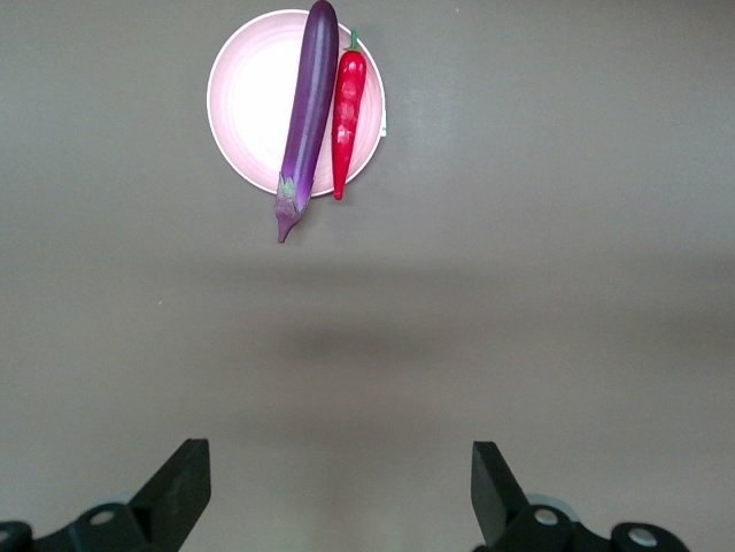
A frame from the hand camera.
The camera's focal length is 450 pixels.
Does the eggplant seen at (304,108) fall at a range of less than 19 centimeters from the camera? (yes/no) no
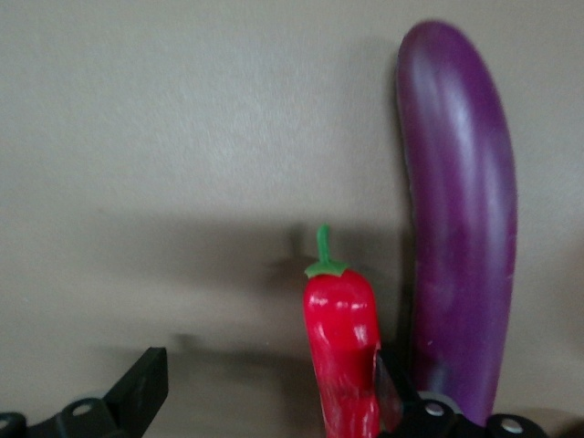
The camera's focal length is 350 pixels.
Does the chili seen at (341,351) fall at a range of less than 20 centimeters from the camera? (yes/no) yes
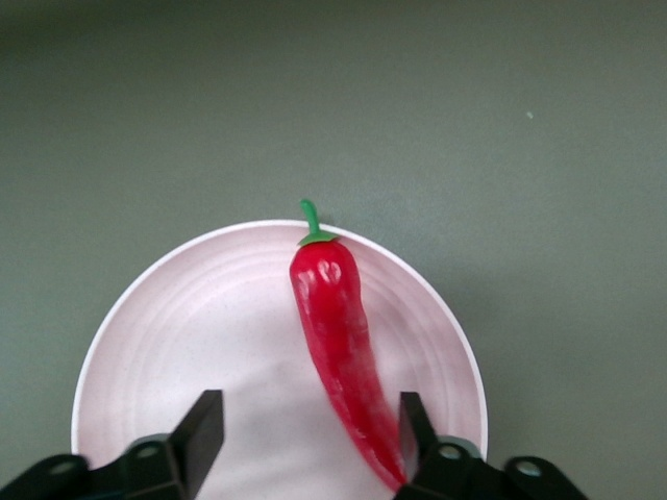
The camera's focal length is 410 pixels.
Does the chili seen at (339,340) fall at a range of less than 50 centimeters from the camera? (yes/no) yes
